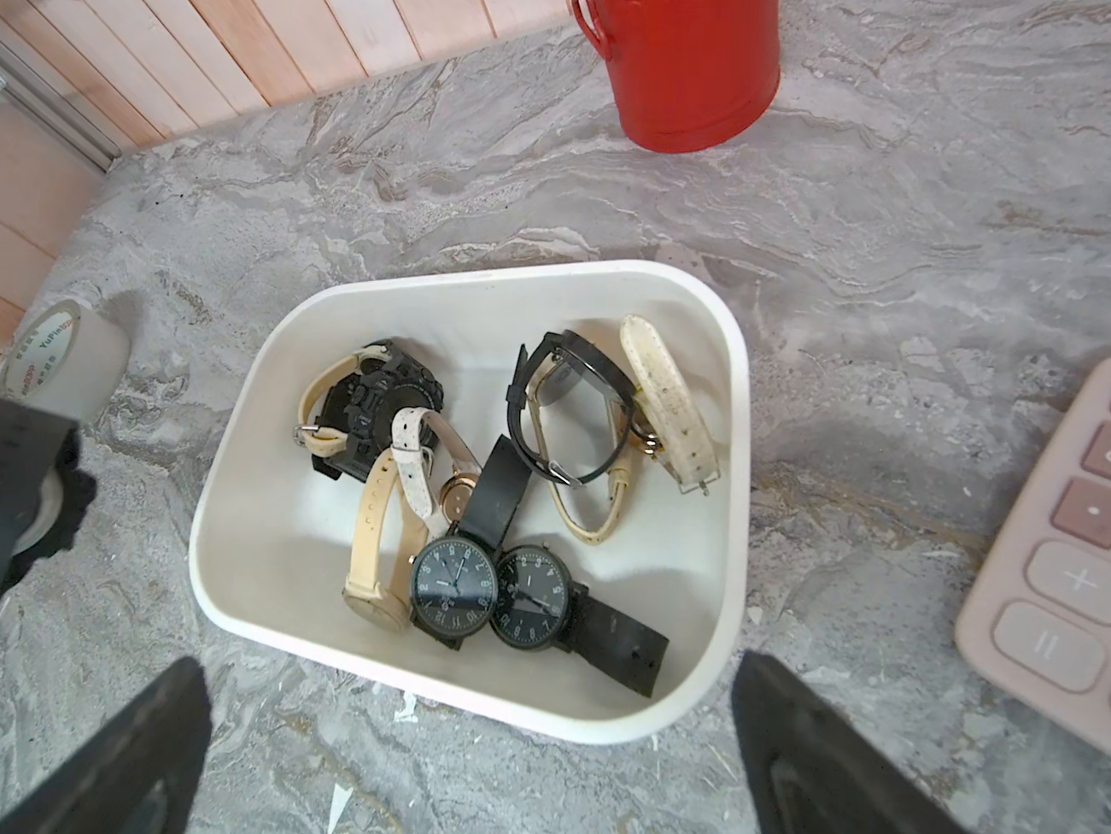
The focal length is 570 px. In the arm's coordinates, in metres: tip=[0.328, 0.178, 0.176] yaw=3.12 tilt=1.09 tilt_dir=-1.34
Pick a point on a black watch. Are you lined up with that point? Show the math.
Black watch: pixel (548, 614)
Spot straight below the gripper: (625, 722)
Offset right in the image ≈ -0.041 m
Offset up in the image ≈ 0.039 m
Image right, in the arm's axes = (cos(yaw), sin(yaw)) = (cos(3.12), sin(3.12)) = (-1.000, 0.022)
Image up, in the arm's axes = (-sin(yaw), cos(yaw)) = (-0.022, -1.000)
Move = offset right × image right + offset up × image up = -0.041 × (-1.000, 0.022) + 0.039 × (-0.022, -1.000) = (0.040, -0.040) m
New position = tip + move = (0.328, 0.178) + (0.040, -0.040) = (0.368, 0.138) m
Length of the move = √(0.040² + (-0.040)²) = 0.057 m
Lined up (within 0.02 m)? 0.057 ≥ 0.02, so no
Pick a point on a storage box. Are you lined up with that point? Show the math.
Storage box: pixel (269, 550)
Spot straight below the gripper: (625, 722)
Offset right in the image ≈ -0.188 m
Offset up in the image ≈ 0.077 m
Image right, in the arm's axes = (cos(yaw), sin(yaw)) = (cos(3.12), sin(3.12)) = (-1.000, 0.022)
Image up, in the arm's axes = (-sin(yaw), cos(yaw)) = (-0.022, -1.000)
Move = offset right × image right + offset up × image up = -0.188 × (-1.000, 0.022) + 0.077 × (-0.022, -1.000) = (0.186, -0.081) m
New position = tip + move = (0.328, 0.178) + (0.186, -0.081) = (0.514, 0.097) m
Length of the move = √(0.186² + (-0.081)²) = 0.203 m
Lined up (within 0.02 m)? 0.203 ≥ 0.02, so no
